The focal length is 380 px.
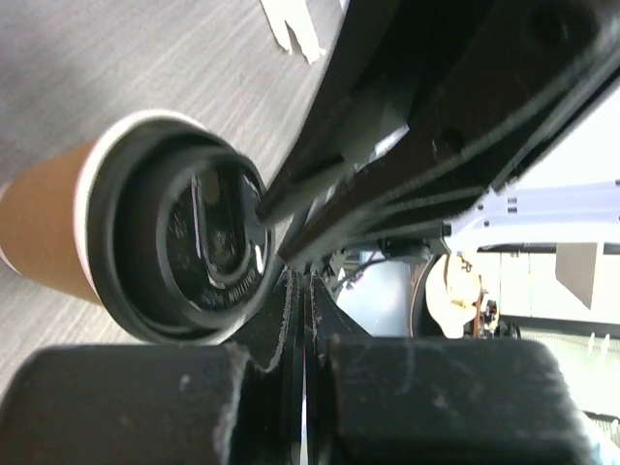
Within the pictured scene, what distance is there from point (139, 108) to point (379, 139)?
6.74 inches

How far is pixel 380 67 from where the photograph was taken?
11.6cm

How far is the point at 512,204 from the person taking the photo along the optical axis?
0.378 metres

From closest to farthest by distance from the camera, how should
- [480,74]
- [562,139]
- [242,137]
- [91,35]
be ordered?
1. [480,74]
2. [562,139]
3. [91,35]
4. [242,137]

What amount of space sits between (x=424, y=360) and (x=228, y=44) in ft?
1.141

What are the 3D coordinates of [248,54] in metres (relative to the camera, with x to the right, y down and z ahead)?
(-0.058, -0.165, 0.348)

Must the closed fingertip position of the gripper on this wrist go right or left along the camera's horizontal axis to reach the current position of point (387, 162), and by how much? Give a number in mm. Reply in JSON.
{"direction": "right", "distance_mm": 26}

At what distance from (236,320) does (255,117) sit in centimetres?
24.9

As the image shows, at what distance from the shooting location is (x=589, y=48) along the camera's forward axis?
72 mm

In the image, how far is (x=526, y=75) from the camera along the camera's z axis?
82 mm

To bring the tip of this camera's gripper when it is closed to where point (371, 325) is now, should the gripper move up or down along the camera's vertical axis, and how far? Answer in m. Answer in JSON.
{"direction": "down", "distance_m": 0.133}

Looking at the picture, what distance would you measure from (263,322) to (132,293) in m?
0.058

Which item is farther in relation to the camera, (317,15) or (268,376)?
(317,15)

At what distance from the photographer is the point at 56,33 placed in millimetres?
200

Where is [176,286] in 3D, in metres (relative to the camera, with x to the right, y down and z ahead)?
(-0.045, 0.017, 0.128)

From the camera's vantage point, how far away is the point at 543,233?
1.211ft

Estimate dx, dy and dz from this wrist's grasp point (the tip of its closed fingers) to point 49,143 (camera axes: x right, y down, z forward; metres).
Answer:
(-0.133, -0.066, 0.047)

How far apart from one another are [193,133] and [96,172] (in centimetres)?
4.0

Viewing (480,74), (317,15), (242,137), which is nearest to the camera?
(480,74)

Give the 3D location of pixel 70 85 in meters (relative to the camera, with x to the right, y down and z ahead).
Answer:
(-0.132, -0.081, 0.206)

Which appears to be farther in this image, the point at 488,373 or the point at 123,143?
the point at 123,143

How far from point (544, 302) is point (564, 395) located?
450.5cm

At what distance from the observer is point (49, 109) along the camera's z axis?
19.7 centimetres

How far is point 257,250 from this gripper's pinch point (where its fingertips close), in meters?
0.032

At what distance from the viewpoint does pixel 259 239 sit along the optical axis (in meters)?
0.171

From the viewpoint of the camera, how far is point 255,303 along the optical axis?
169 millimetres

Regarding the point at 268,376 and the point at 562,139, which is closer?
the point at 268,376
